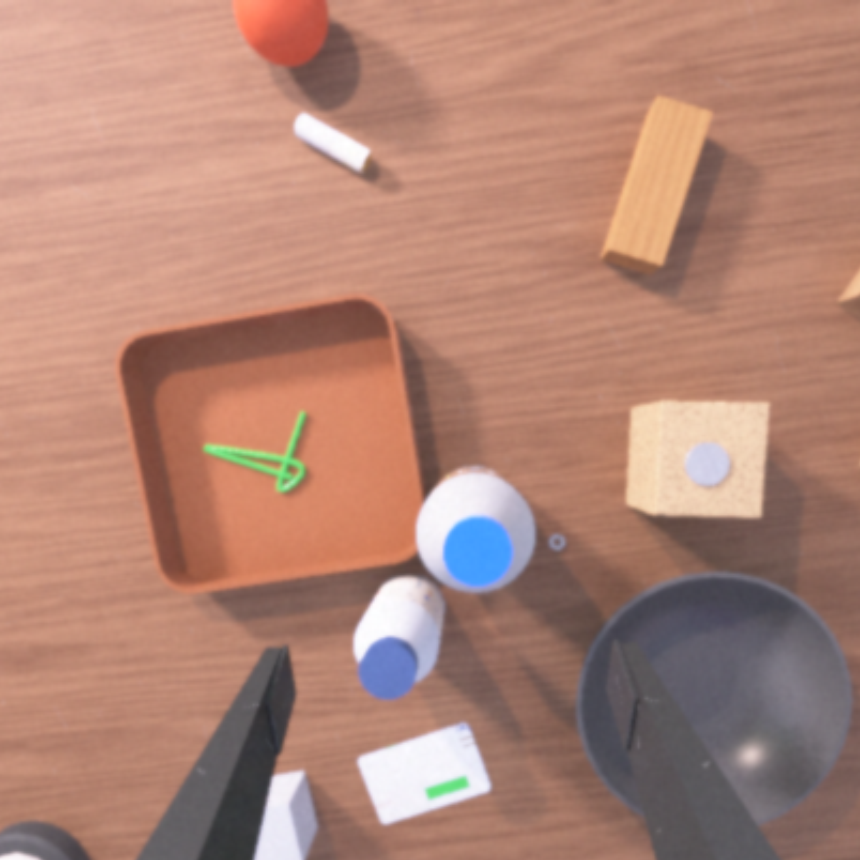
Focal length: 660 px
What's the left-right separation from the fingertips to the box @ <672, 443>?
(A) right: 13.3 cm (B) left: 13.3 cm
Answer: A
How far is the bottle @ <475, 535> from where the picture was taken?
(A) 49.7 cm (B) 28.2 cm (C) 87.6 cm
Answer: B
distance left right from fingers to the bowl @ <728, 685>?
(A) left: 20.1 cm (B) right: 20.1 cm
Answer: B
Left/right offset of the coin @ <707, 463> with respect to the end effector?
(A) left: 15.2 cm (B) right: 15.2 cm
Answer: B
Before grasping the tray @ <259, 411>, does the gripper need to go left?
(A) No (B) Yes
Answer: B
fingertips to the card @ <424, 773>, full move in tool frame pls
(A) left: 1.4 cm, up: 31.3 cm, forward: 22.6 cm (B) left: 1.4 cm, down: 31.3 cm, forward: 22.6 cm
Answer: B
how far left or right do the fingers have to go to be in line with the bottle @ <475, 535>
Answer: Right: 1.3 cm.
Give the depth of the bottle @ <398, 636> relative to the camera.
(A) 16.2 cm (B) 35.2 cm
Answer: B
